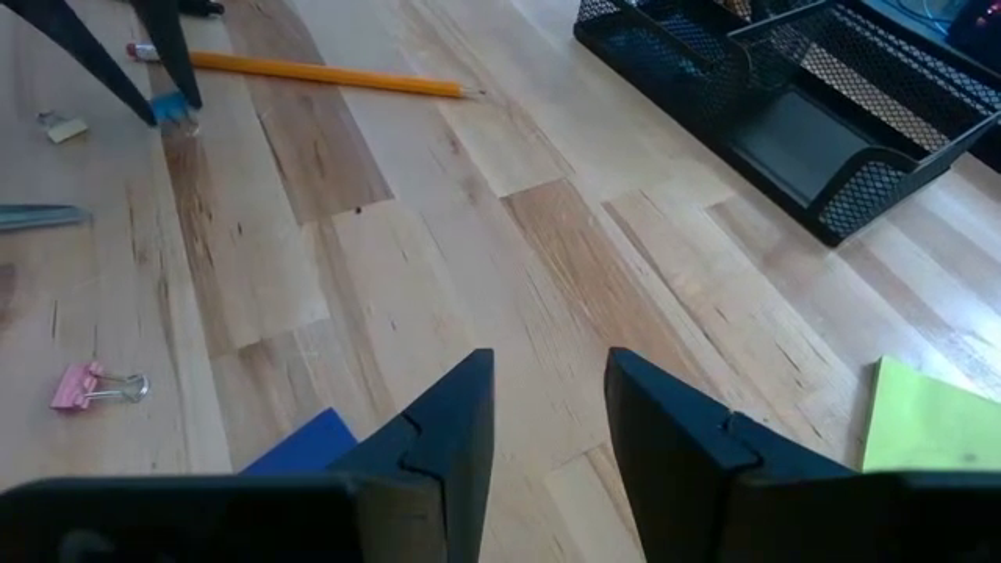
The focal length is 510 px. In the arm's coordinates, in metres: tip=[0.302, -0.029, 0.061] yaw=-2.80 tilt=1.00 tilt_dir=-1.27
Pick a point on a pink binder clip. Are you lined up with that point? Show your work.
Pink binder clip: pixel (78, 391)
Spot straight below the gripper: (526, 471)
Error right in the picture: about -0.148 m
Error up in the picture: about 0.019 m
Picture right, in the arm's axes = (cos(yaw), sin(yaw)) = (cos(-2.80), sin(-2.80)) = (-0.942, -0.335)
Picture up, in the arm's axes = (-sin(yaw), cos(yaw)) = (0.335, -0.942)
Move = error right * picture right + error up * picture up = -0.148 * (-0.942, -0.335) + 0.019 * (0.335, -0.942) = (0.146, 0.032) m
Target = tip + move = (0.302, -0.029) + (0.146, 0.032) = (0.448, 0.003) m
Distance to move = sqrt(0.146^2 + 0.032^2) = 0.149 m
Lined up (within 0.02 m)? 0.149 >= 0.02, so no
